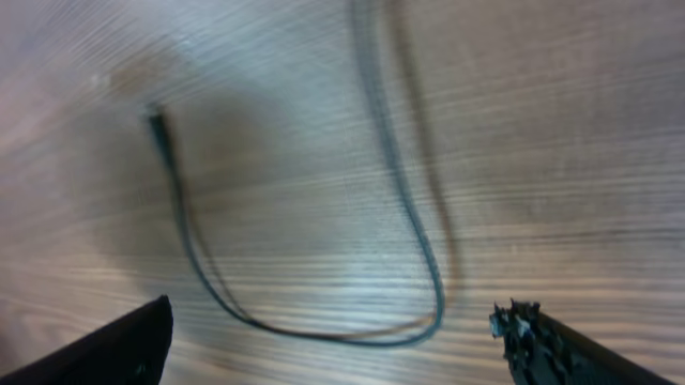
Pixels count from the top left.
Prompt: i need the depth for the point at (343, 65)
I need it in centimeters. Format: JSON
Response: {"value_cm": 15.3}

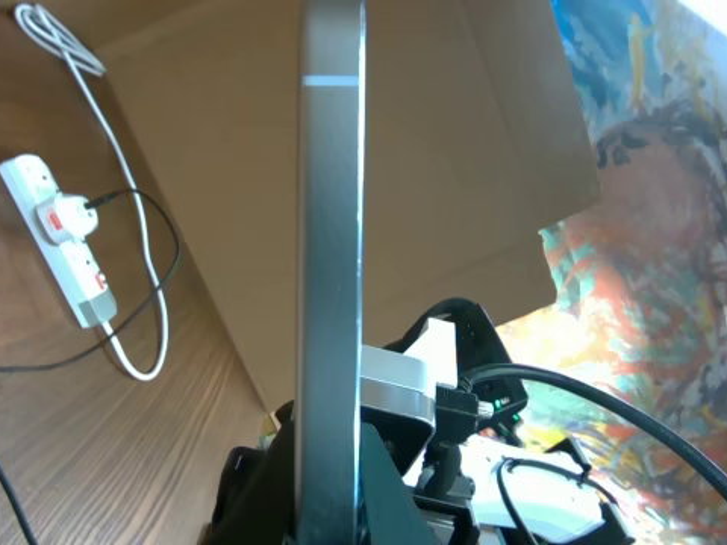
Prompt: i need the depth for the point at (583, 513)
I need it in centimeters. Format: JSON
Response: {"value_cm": 39.6}

